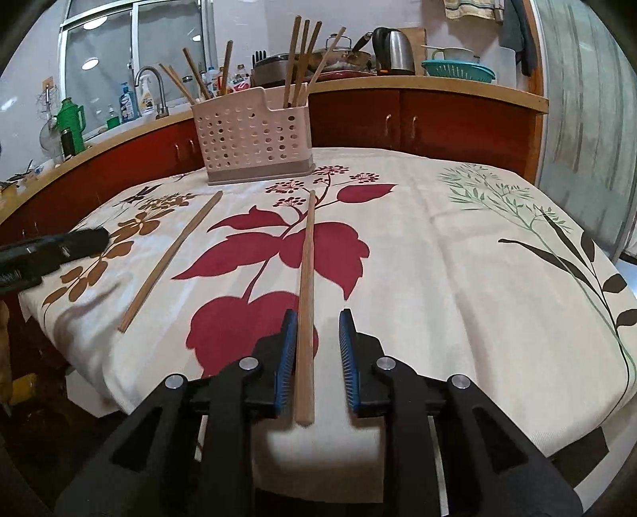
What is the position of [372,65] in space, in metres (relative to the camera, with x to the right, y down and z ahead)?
(0.256, -0.917, 0.897)

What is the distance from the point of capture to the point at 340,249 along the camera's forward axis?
0.19 m

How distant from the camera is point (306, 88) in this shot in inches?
11.83

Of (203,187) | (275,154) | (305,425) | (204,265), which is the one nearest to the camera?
(305,425)

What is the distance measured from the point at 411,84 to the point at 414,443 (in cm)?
72.4

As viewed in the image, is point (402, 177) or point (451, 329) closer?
point (451, 329)

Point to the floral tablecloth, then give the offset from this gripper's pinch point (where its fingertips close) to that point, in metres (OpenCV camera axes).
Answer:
(458, 246), offset (0.113, -0.044, 0.049)

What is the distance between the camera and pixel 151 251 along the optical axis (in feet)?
0.72

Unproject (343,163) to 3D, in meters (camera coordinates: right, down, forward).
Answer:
(0.042, -0.158, 0.400)

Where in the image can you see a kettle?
(394, 49)

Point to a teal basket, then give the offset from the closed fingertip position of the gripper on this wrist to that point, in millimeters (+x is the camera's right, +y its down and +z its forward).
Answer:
[458,72], offset (495, -691, 451)

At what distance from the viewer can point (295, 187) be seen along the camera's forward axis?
0.32 m

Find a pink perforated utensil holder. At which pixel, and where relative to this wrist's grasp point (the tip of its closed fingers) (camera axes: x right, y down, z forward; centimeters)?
(255, 139), offset (-9.5, -20.9, 19.6)

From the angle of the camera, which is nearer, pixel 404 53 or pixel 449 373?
pixel 449 373

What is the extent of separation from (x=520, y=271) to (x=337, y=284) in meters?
0.15

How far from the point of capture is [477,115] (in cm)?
44.9

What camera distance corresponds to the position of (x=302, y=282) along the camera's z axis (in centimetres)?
16.0

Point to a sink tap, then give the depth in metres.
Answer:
(163,105), 0.958 metres

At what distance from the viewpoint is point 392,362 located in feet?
0.26

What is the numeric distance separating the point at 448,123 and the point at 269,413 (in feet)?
2.31

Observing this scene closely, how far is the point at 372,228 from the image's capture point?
0.689ft

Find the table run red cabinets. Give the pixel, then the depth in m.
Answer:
(437, 119), 0.531 m

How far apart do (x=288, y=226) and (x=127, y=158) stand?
2.842ft
